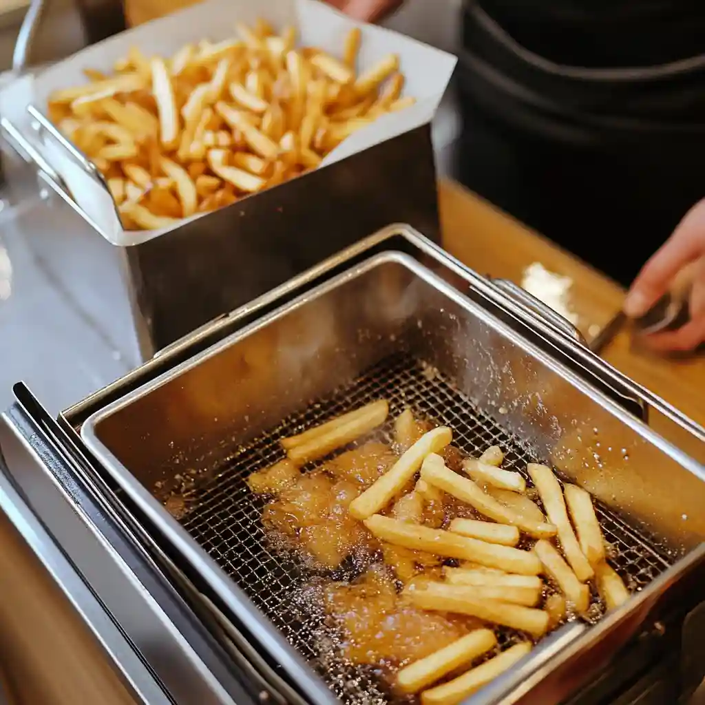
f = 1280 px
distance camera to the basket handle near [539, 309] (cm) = 83.7
